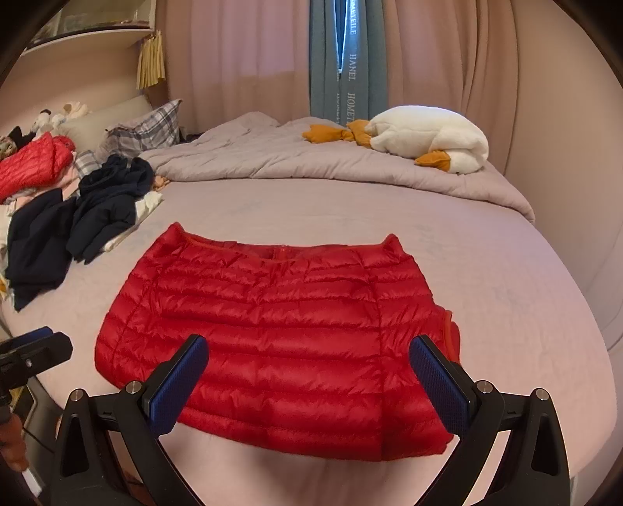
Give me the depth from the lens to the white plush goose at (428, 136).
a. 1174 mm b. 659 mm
b. 659 mm
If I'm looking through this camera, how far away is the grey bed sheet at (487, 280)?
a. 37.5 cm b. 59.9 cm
a. 37.5 cm
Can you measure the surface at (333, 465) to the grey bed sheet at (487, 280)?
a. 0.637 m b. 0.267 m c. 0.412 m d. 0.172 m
c. 0.412 m
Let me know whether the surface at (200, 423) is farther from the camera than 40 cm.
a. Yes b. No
b. No
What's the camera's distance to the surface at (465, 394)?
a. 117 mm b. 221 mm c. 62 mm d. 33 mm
c. 62 mm
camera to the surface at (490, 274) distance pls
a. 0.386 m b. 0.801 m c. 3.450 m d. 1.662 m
a. 0.386 m
